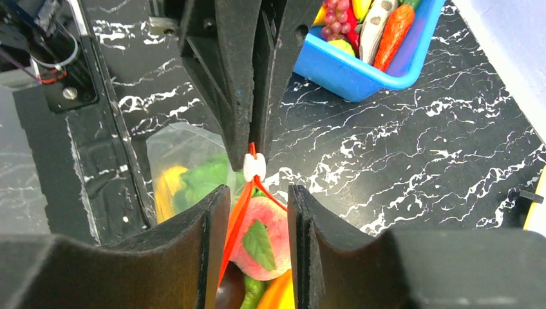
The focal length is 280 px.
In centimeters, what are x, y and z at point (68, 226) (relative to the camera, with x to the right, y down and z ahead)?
(-28.4, 9.6, 38.3)

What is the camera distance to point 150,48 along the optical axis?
0.47 m

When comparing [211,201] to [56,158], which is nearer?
[211,201]

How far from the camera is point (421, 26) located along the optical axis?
1.381 feet

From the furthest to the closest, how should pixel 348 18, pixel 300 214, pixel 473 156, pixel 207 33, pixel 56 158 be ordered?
pixel 473 156, pixel 348 18, pixel 56 158, pixel 207 33, pixel 300 214

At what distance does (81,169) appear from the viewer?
405 millimetres

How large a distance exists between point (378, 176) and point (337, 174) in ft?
0.24

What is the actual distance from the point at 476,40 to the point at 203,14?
661 millimetres

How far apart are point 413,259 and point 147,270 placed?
0.151 ft

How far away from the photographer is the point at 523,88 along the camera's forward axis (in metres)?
0.55

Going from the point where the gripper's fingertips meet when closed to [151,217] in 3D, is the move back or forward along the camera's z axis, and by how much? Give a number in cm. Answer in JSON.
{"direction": "forward", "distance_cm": 25.5}

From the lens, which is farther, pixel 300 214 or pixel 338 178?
pixel 338 178

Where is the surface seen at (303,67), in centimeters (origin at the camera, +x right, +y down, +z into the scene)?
(4.9, -14.7, 45.4)

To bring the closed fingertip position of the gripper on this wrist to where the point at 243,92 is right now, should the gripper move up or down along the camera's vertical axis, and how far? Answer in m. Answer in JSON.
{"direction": "up", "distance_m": 0.050}

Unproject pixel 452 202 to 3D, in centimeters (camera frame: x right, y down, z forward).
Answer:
(30.8, 7.7, 47.5)

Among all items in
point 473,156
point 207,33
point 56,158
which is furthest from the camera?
point 473,156

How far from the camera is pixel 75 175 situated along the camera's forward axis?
1.316 feet

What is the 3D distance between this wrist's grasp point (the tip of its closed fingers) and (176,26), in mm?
105

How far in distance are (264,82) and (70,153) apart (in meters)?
0.40

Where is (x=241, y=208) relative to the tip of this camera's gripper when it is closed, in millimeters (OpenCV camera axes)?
(-10, 13, 12)

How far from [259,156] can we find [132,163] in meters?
0.33

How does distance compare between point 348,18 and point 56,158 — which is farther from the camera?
point 348,18

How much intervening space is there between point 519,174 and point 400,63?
327 millimetres

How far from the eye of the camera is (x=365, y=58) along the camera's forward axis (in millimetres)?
455

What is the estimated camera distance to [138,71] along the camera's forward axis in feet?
1.50

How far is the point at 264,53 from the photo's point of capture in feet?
0.45

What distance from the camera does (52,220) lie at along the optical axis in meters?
0.38
